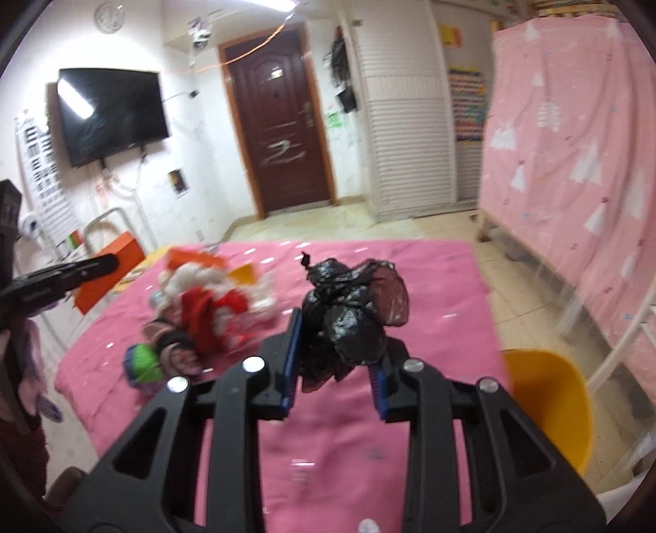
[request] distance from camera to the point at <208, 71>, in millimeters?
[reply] About 1778 mm.
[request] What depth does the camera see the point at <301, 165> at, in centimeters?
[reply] About 244.7 cm.
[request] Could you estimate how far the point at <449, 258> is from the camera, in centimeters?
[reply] About 29.1 cm.
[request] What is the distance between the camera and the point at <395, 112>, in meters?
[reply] About 1.645 m.
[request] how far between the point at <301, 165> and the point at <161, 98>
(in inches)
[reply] About 60.7 in.
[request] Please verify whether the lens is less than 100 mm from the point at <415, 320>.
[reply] No.
